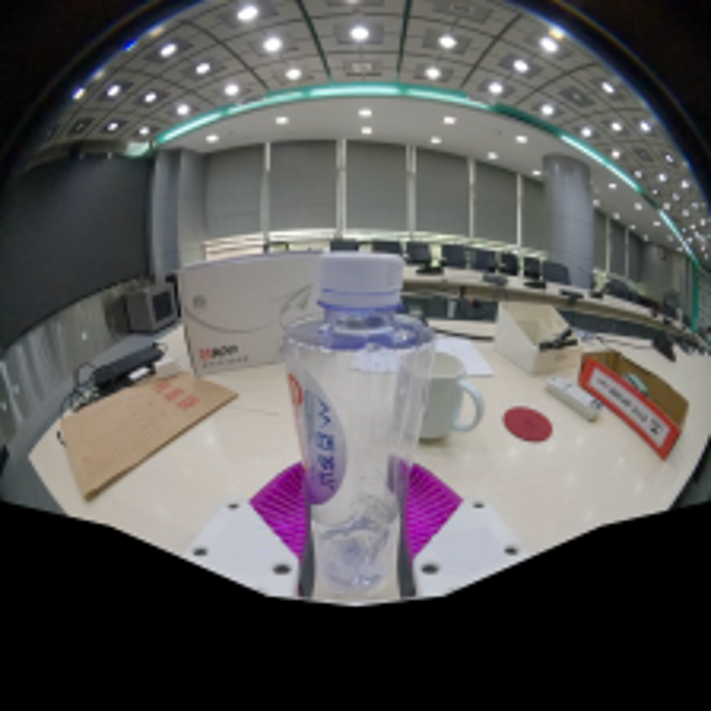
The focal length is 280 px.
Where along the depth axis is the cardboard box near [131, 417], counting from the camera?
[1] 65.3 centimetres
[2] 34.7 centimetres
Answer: 2
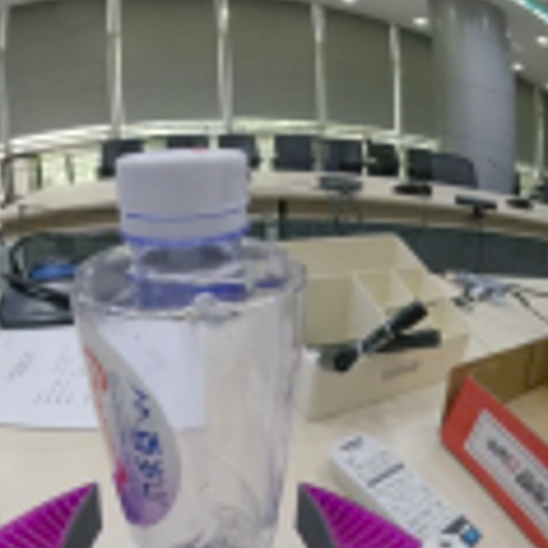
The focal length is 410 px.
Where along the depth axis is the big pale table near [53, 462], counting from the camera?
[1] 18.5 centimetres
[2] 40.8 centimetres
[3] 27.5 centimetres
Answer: 3
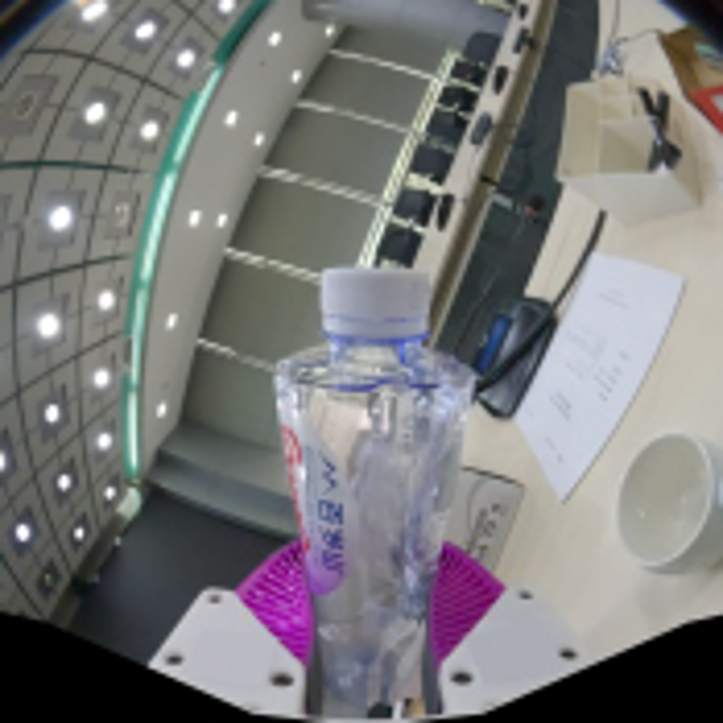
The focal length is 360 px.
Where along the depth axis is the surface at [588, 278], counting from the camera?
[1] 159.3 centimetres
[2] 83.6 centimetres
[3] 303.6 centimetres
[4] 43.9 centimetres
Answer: 4
